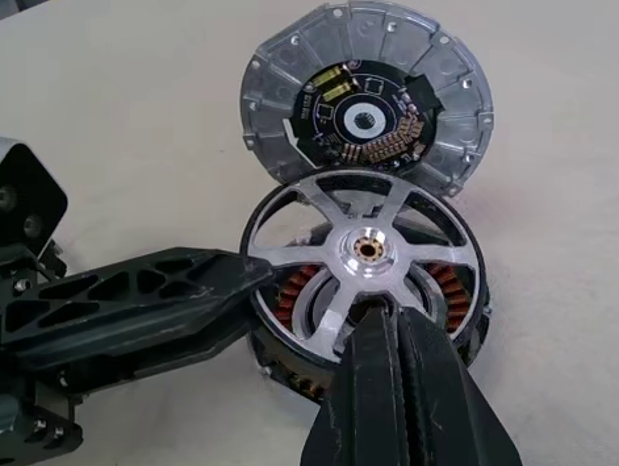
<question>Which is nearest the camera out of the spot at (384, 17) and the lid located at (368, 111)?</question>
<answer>the spot at (384, 17)</answer>
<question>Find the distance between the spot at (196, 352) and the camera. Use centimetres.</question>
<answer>around 17.5 centimetres</answer>
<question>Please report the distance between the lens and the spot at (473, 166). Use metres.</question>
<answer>around 0.190 metres</answer>
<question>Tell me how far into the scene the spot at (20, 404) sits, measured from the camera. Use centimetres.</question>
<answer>around 14.1 centimetres</answer>
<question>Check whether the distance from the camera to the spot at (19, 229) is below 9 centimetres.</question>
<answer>no</answer>
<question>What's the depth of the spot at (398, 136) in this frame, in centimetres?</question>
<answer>around 19.2 centimetres</answer>
